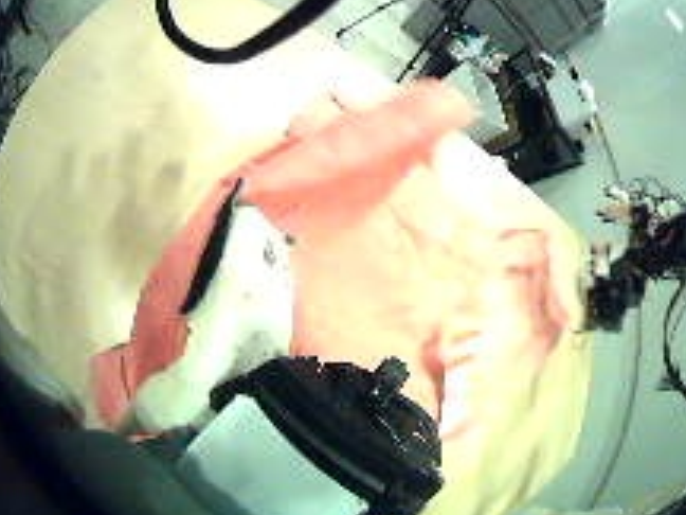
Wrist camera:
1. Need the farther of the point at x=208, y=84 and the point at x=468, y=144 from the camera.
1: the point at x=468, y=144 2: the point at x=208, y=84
1: the point at x=468, y=144
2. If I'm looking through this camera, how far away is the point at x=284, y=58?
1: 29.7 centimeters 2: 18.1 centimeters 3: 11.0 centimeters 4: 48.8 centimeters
2: 18.1 centimeters
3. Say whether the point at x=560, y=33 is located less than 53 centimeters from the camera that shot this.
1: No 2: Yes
1: No
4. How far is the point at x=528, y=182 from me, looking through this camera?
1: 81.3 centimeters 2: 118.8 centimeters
2: 118.8 centimeters
